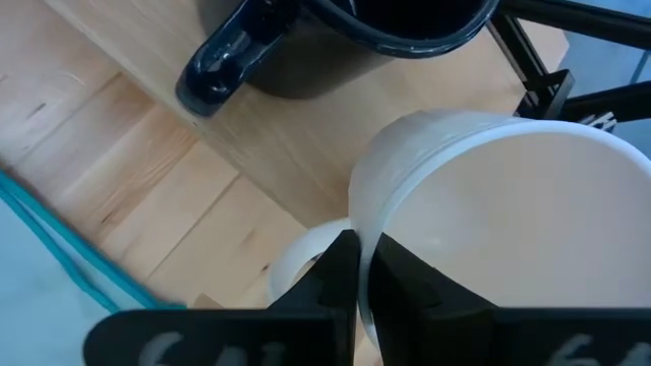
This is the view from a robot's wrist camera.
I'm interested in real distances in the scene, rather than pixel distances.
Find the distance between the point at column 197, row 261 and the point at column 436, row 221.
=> Approximately 0.222 m
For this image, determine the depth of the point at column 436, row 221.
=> Approximately 0.141 m
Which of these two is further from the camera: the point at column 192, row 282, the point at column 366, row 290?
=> The point at column 192, row 282
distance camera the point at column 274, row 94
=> Approximately 0.159 m
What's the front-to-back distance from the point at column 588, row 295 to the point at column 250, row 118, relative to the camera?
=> Approximately 0.035 m
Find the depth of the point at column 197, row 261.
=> Approximately 0.286 m
